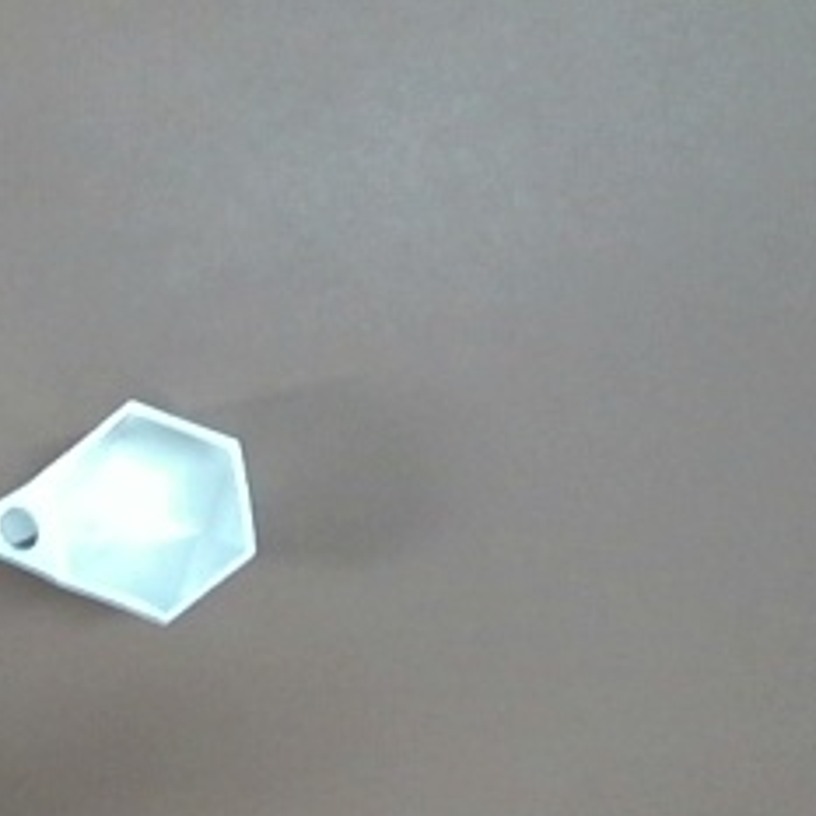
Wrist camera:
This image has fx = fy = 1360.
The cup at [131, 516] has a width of 10.8cm.
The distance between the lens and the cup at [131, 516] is 63.0cm.
